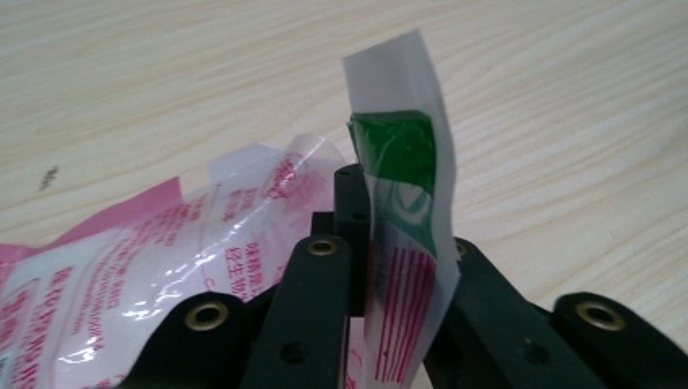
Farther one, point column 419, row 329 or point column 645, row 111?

point column 645, row 111

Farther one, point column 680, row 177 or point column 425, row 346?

point column 680, row 177

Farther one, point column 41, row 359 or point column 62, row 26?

point column 62, row 26

